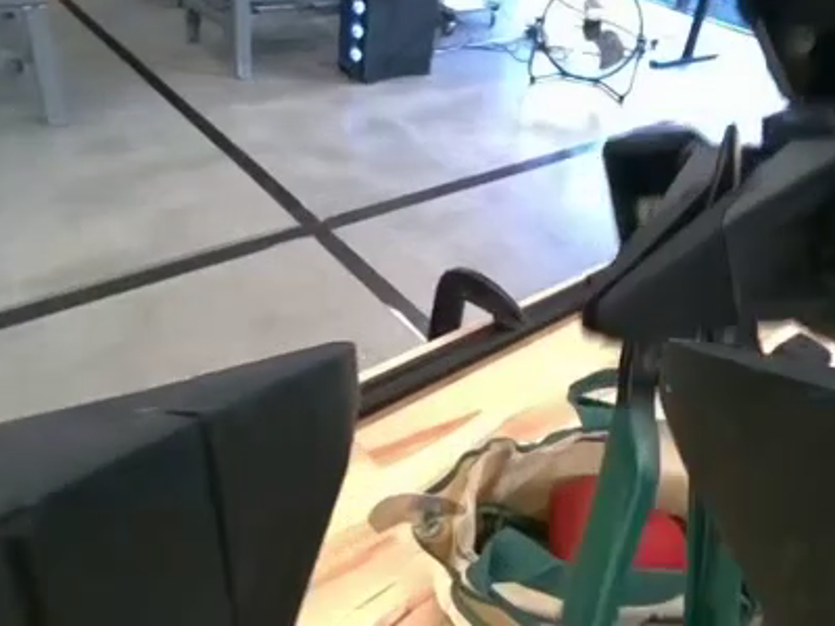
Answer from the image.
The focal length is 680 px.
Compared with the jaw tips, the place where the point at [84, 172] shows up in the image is higher.
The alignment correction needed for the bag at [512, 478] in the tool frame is 22 millimetres right and 185 millimetres down.
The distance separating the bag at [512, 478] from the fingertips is 280 millimetres.
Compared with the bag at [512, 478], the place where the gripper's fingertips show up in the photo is higher.
